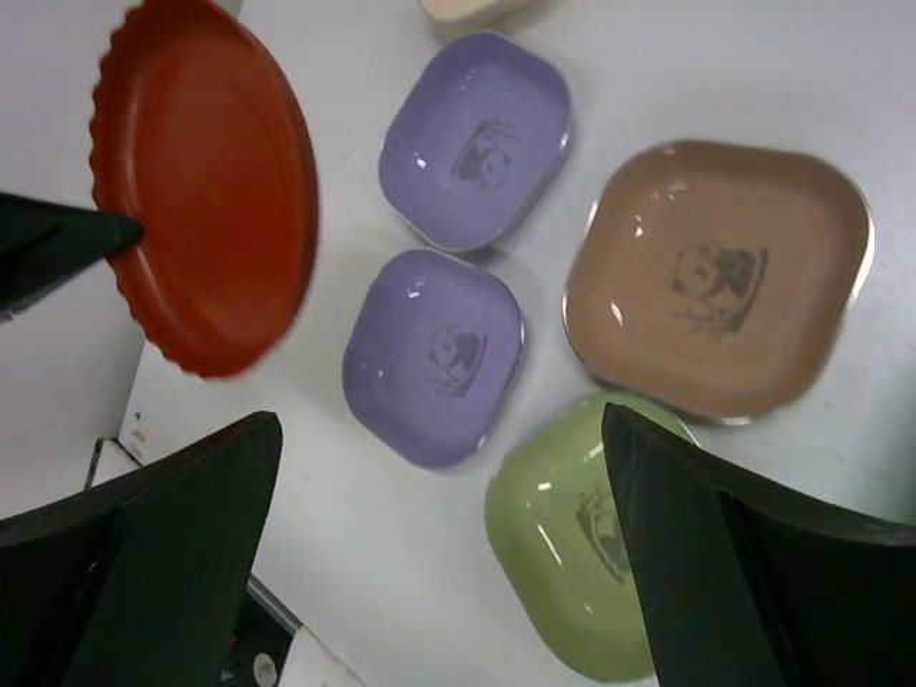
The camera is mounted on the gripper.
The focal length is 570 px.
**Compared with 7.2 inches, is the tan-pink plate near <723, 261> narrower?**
Yes.

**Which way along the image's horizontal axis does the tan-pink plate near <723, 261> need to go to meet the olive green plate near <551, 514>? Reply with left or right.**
Left.

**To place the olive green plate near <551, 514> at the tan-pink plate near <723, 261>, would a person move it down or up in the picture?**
Up.

